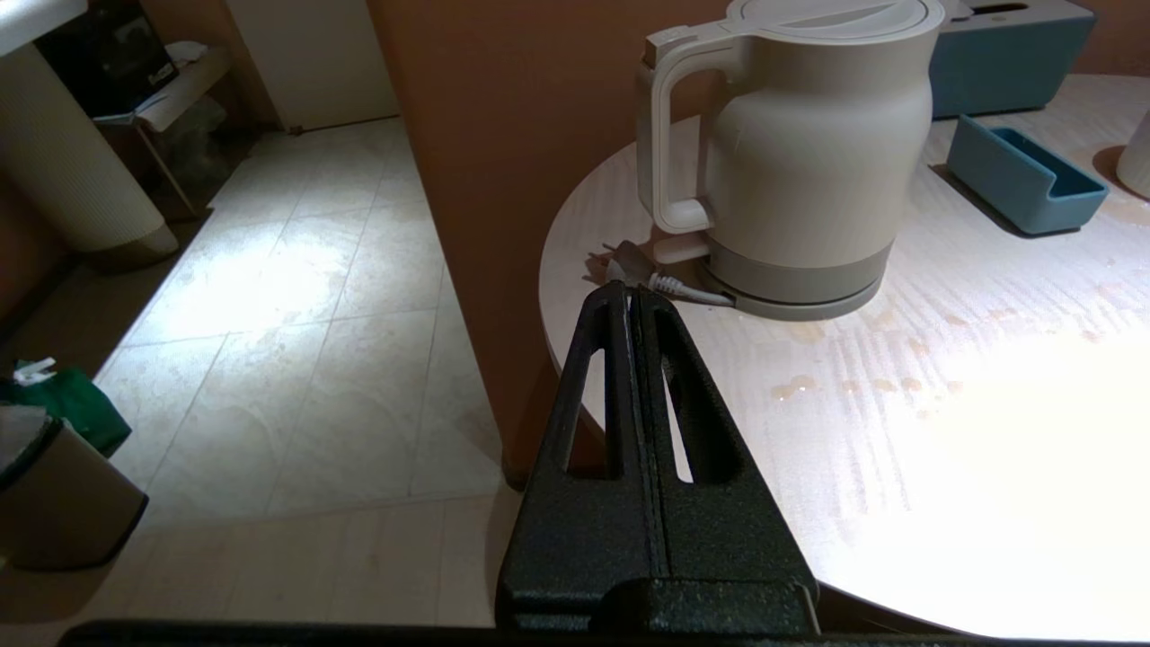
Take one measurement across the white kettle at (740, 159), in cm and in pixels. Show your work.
True span ≈ 17.5 cm
Edges: (638, 159), (917, 159)
Span in pixels = 917 - 638 = 279 px
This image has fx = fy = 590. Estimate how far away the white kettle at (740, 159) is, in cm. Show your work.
Distance from the camera = focal length × true span / span in pixels = 590 × 17.5 / 279 = 37.0 cm
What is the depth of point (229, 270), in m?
2.026
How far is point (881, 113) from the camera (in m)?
0.341
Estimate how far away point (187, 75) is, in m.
2.308
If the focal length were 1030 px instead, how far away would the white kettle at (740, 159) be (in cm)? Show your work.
Distance from the camera = focal length × true span / span in pixels = 1030 × 17.5 / 279 = 64.6 cm
